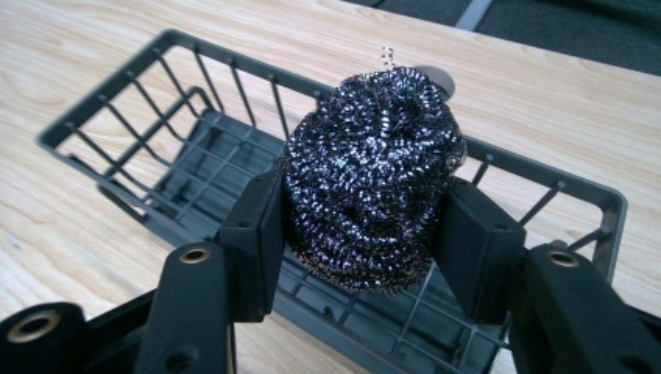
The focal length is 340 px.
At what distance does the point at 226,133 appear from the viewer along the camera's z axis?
0.728ft

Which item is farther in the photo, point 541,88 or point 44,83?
point 44,83

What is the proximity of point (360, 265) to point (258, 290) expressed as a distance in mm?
26

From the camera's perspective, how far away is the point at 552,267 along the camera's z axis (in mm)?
63

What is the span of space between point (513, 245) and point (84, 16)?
49.1 cm

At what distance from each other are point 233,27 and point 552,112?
31.1cm

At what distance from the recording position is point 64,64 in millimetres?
343

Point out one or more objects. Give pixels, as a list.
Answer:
- wire basket (117, 117)

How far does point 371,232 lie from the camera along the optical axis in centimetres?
8.2

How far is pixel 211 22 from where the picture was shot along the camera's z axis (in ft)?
1.182

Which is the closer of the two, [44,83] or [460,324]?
[460,324]

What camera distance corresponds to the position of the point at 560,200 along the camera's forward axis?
0.754ft

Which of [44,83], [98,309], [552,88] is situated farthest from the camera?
[44,83]

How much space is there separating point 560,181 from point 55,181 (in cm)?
33.9

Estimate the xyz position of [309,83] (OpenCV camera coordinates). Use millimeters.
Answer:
(-10, -49, 159)

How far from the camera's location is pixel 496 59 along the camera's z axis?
300 millimetres

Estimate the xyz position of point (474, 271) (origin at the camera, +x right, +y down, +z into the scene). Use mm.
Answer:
(32, 19, 75)

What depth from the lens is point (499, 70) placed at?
294 mm
